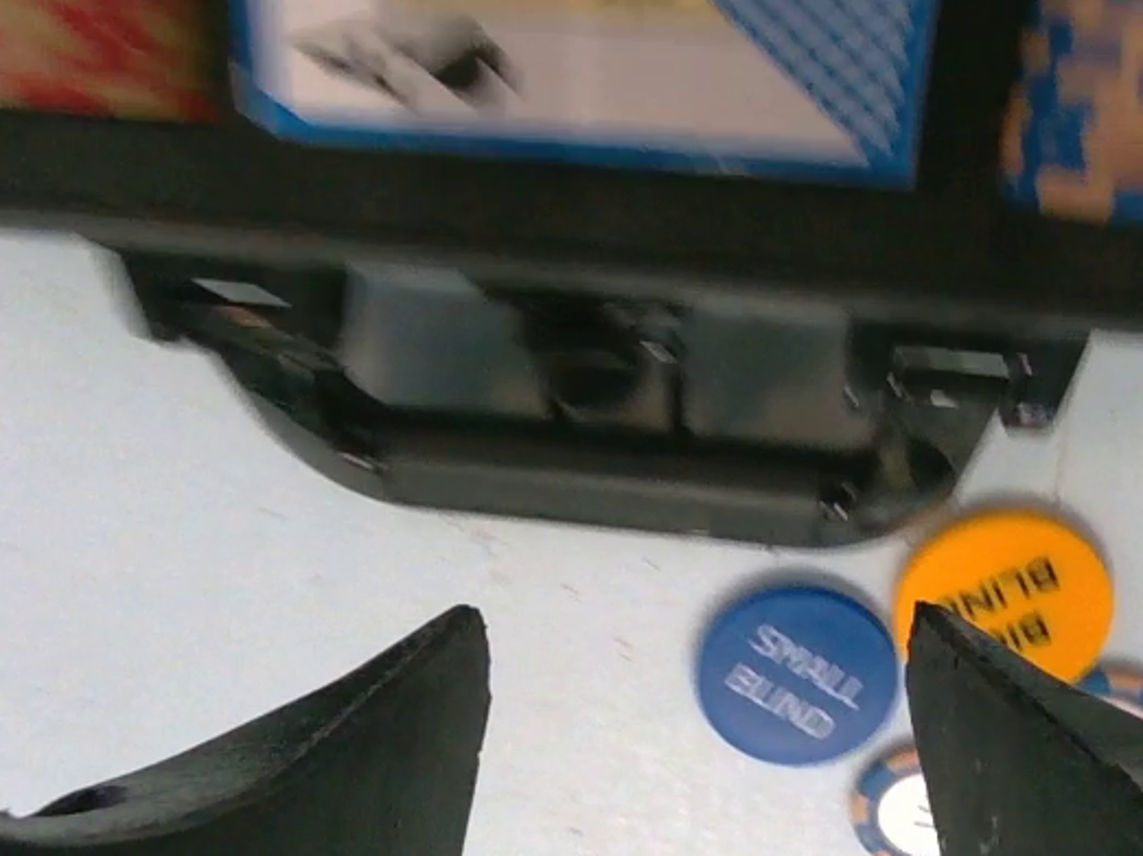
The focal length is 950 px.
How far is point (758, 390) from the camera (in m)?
0.202
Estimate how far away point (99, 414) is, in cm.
21.8
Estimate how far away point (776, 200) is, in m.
0.135
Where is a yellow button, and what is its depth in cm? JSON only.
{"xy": [1010, 568], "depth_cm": 20.9}
